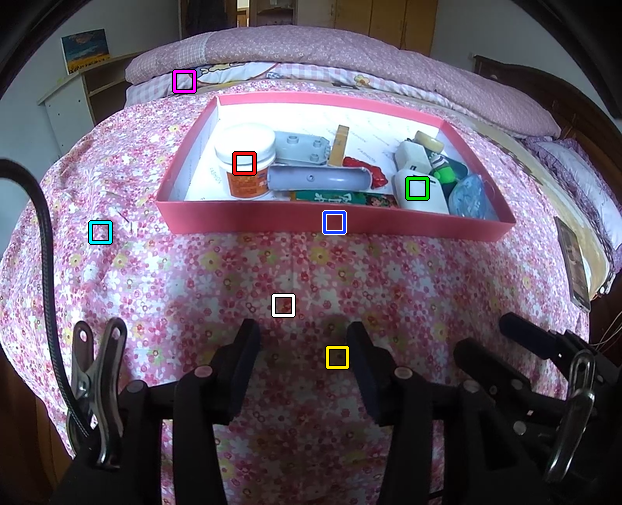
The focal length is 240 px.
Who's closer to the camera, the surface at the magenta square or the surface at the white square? The surface at the white square.
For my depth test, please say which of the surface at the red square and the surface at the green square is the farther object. The surface at the green square.
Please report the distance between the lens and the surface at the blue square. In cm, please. 14.3 cm.
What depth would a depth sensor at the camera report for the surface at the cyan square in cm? 12.5 cm.
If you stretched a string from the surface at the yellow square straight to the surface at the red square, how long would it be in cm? 12.6 cm.
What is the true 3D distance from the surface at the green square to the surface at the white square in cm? 12.9 cm.
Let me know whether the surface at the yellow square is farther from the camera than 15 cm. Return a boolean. False
